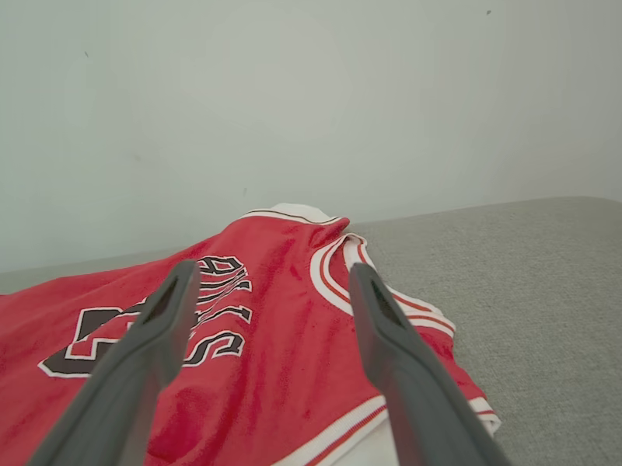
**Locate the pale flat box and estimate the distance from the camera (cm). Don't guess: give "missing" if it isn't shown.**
missing

**Which is the far one, pixel (210, 90) or pixel (581, 337)? Tell me briefly.**
Farther: pixel (210, 90)

**Looking at this photo, what's the depth of pixel (9, 53)? Tell me briefly.**
48.6 centimeters or so.

